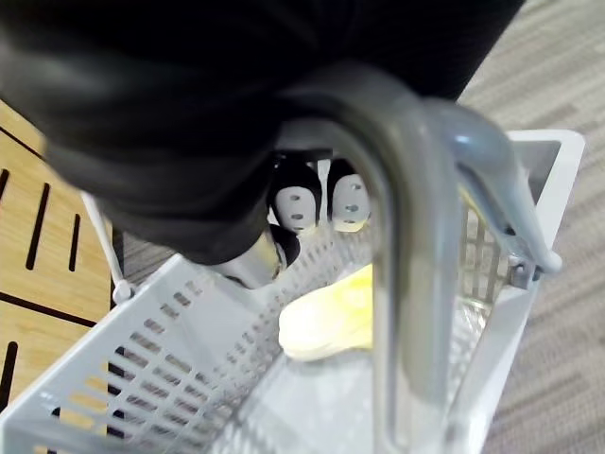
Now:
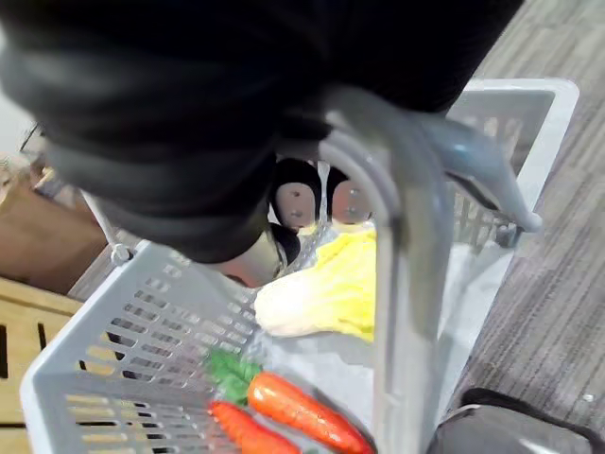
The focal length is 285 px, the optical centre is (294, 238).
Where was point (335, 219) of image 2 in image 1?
on the gripper
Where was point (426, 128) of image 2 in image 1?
on the gripper
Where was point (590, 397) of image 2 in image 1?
out of view
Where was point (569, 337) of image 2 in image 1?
out of view
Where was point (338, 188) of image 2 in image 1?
on the gripper
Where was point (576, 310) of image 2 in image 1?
out of view
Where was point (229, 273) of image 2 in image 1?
on the gripper
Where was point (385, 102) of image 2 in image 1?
on the gripper
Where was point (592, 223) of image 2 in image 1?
out of view
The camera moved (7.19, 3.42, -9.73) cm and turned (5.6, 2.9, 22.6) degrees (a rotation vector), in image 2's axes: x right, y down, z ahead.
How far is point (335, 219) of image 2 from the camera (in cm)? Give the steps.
In image 1: it moves with the camera, so can't triangulate
Depth: about 10.4 cm
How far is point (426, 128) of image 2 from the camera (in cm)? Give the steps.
In image 1: it moves with the camera, so can't triangulate
Depth: about 6.8 cm
